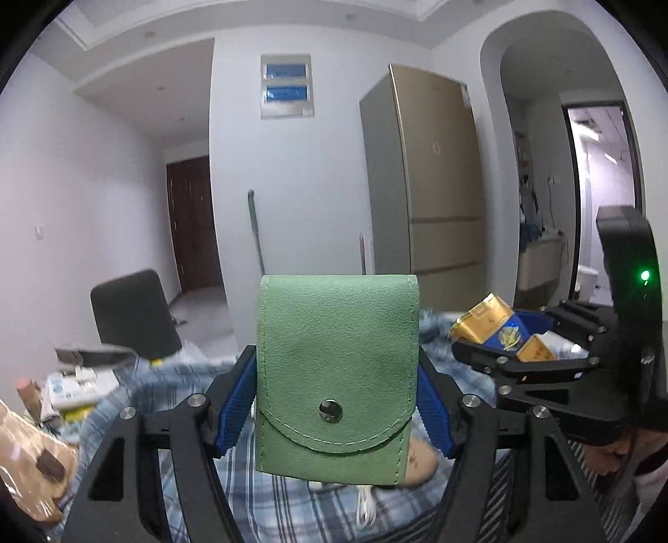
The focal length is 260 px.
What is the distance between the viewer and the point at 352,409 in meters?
0.095

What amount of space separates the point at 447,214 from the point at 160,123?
11.060 ft

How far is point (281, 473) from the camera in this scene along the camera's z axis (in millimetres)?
89

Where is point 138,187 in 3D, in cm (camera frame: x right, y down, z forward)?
(-241.2, -116.8, 232.6)

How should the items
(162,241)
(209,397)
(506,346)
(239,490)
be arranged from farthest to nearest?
(162,241) → (239,490) → (506,346) → (209,397)

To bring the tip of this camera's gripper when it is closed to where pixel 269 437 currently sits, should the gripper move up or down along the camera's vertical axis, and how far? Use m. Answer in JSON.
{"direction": "down", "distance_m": 0.033}

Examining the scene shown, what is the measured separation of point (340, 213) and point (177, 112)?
8.090 feet

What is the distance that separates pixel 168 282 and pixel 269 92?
10.168 feet

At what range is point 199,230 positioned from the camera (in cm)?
360.6

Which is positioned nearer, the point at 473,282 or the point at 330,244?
the point at 473,282

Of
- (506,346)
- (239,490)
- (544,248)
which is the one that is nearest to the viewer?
(506,346)

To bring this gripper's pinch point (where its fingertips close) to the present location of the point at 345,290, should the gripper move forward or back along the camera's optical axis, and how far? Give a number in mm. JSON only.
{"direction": "back", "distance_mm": 24}

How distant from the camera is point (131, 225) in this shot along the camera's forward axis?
85.99 inches

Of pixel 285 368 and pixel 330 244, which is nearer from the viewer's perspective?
pixel 285 368

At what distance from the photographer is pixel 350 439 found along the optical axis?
9.2 cm

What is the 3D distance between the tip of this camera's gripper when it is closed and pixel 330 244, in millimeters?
1449

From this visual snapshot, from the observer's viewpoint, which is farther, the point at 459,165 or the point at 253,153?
the point at 253,153

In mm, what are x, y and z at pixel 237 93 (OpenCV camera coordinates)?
(-582, -1143, 1165)

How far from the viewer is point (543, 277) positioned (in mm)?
1635

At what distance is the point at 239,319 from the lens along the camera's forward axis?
1.512 m

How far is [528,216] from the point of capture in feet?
6.564

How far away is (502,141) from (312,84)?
129.3cm

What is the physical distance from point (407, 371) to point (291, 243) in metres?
1.446

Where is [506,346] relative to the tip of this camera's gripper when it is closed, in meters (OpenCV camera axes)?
(0.127, 0.012, 0.023)

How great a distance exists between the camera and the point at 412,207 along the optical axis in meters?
1.109

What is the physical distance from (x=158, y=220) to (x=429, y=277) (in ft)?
11.793

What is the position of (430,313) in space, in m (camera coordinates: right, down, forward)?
(0.259, 0.085, 0.652)
